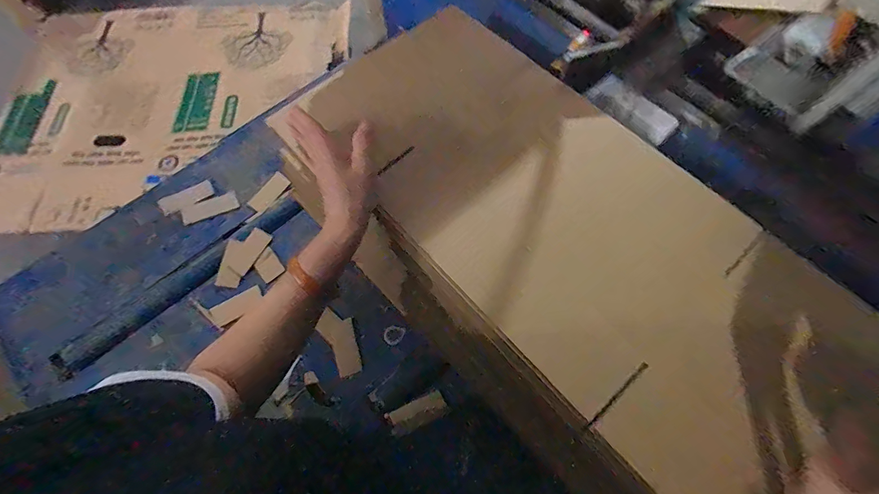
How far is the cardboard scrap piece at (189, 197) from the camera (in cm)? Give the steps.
Endpoints: (160, 208), (213, 186)
True span ≈ 9.9 cm
Span in the image = √((213 - 160)² + (208 - 186)²) = 57 px
Focal length ≈ 400 px
Depth = focal length × true span / span in the image = 400 × 9.9 / 57 = 69.5 cm
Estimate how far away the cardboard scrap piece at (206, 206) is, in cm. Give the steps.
Endpoints: (181, 218), (237, 199)
True span ≈ 10.1 cm
Span in the image = √((237 - 181)² + (218 - 199)²) = 59 px
Depth = focal length × true span / span in the image = 400 × 10.1 / 59 = 68.5 cm
